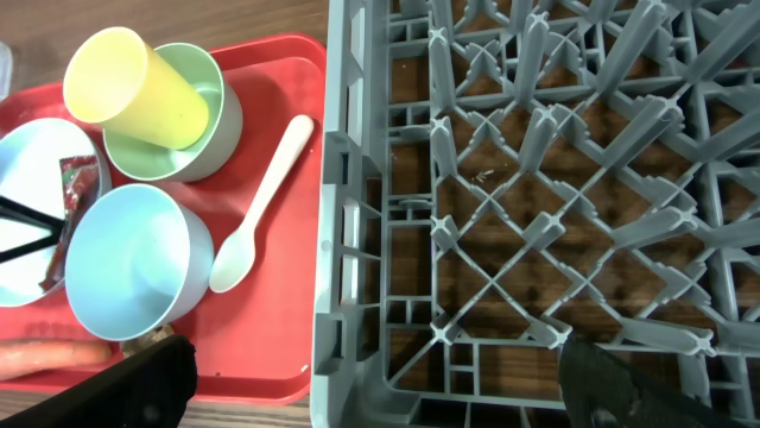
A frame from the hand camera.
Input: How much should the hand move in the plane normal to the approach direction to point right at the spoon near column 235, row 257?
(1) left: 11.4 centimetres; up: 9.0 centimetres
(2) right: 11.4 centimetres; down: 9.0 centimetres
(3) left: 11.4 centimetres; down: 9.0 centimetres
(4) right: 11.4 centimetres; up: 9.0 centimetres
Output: 3
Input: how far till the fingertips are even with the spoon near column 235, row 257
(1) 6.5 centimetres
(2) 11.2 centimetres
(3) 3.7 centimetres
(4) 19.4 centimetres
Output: 4
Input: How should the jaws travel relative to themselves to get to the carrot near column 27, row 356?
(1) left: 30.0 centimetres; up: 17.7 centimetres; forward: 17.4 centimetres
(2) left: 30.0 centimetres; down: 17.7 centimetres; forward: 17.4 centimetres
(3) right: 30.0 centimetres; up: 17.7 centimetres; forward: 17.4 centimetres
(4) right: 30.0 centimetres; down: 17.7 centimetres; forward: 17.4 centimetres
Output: 2
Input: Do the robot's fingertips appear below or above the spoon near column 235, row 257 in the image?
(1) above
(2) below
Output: 2
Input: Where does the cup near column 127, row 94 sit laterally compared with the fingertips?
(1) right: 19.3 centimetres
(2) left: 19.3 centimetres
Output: 2
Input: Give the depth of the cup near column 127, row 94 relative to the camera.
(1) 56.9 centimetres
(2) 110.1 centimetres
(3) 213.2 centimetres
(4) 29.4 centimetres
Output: 4
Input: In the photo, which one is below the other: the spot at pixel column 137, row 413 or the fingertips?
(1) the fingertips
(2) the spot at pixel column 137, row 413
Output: 2
